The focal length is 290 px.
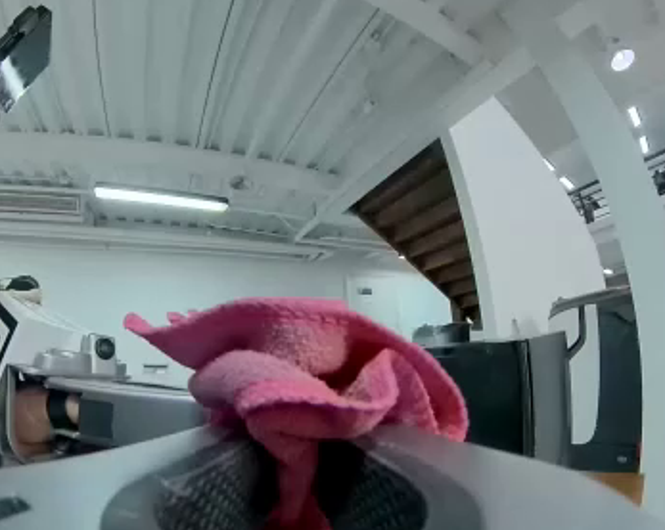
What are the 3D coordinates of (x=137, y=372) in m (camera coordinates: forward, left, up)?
(2.765, 2.228, -1.250)

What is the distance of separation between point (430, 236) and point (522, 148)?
145.2cm

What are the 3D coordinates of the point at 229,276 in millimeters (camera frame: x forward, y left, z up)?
(3675, 1367, -149)

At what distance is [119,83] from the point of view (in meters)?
1.424

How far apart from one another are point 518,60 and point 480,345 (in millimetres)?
1728

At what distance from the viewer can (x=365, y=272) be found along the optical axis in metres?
4.877

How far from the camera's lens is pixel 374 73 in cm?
176.1

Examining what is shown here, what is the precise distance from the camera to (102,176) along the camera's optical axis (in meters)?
2.267

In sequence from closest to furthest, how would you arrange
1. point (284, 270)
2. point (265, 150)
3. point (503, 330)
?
point (503, 330) → point (265, 150) → point (284, 270)

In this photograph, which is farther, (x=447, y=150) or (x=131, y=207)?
(x=131, y=207)

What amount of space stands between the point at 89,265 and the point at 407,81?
12.416 ft

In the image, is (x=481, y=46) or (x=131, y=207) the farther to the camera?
(x=131, y=207)

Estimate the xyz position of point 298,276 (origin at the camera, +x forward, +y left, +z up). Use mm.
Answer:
(4209, 501, -167)

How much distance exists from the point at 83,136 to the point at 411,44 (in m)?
2.508

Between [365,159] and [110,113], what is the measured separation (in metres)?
2.076

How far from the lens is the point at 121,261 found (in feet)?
9.809

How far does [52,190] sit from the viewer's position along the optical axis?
2041mm

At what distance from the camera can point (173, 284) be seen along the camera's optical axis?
3264mm

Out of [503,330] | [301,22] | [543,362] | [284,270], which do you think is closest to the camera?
[543,362]

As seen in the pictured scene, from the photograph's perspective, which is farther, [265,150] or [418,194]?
[418,194]

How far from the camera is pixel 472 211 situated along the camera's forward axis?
1.826 m

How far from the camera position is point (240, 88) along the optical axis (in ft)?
5.689

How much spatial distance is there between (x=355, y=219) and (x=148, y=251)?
8.526 ft
